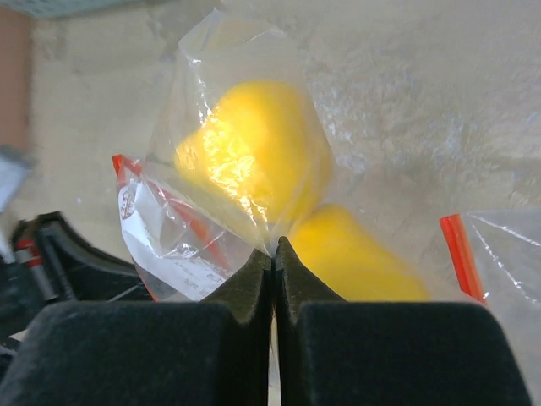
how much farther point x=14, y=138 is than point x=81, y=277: 192 millimetres
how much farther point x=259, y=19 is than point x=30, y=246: 91 millimetres
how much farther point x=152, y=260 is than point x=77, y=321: 187 millimetres
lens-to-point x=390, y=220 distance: 282 millimetres
